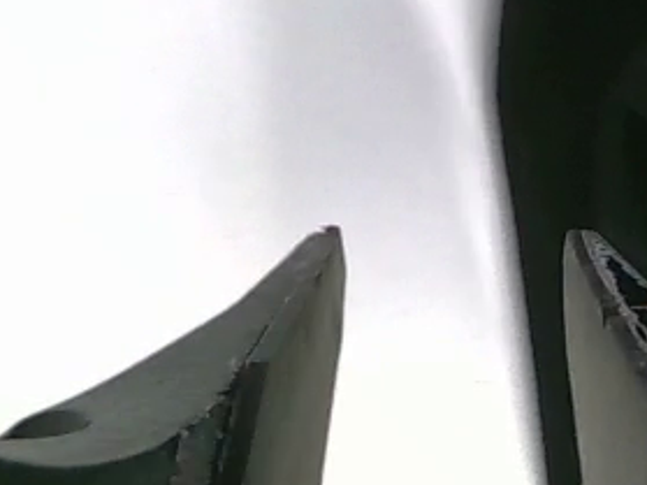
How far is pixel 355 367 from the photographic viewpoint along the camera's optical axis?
0.222 m

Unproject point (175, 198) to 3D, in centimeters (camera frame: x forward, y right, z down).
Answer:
(22.0, -3.4, -1.1)

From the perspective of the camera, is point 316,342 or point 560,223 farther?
point 560,223

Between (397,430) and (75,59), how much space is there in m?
0.116

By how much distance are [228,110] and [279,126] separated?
0.041 feet

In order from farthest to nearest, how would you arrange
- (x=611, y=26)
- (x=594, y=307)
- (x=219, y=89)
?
(x=219, y=89) → (x=611, y=26) → (x=594, y=307)

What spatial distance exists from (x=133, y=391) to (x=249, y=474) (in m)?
0.014

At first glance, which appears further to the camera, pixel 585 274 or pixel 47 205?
pixel 47 205

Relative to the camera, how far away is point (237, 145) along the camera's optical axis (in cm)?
21.3

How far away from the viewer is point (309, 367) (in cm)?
11.9

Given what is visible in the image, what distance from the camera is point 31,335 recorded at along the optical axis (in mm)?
238

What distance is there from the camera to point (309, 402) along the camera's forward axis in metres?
0.120

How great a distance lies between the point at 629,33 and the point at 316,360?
0.323 feet

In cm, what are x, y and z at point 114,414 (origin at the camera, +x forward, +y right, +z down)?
(8.3, -1.7, 1.4)

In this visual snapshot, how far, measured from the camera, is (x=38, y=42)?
0.217 metres

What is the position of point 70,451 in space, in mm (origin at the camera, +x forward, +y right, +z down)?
(69, -17, 14)

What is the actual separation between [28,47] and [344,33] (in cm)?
7.4

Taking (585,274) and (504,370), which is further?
(504,370)

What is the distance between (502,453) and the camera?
0.220m

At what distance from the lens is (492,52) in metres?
0.190

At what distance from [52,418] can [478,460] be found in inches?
6.16

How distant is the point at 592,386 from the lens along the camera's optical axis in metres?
0.118

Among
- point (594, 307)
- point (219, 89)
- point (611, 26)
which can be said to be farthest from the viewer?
point (219, 89)
